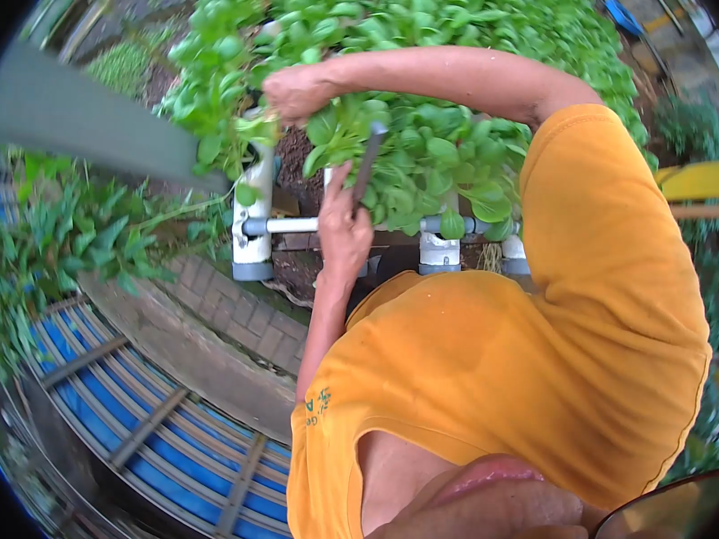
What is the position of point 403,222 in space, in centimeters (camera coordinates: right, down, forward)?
(6.7, -7.4, 42.1)

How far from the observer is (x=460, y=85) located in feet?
0.58

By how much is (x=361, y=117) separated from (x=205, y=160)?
24.4 cm

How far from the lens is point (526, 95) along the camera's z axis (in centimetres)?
15.3

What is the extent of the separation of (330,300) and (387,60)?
28.8cm

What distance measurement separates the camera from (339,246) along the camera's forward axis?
34.3 centimetres

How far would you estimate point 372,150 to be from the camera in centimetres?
27.6

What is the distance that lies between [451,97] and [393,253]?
0.54 metres

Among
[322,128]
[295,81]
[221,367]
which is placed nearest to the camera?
[295,81]

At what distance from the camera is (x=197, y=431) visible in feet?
3.99

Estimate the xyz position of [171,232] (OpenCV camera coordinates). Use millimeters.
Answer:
(-352, -67, 424)

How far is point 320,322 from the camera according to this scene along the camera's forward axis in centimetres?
36.6

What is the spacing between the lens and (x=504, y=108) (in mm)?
179

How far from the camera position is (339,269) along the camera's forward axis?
354 millimetres

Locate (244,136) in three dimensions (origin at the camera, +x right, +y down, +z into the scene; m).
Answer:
(-0.158, -0.180, 0.321)

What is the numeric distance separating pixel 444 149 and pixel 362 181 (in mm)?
116

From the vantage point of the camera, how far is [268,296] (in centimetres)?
151.4

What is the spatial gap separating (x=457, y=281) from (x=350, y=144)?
0.27 metres

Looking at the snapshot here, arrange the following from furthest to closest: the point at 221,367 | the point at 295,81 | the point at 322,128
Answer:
the point at 221,367, the point at 322,128, the point at 295,81

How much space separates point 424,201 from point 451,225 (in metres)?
0.06

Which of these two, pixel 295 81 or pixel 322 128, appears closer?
pixel 295 81
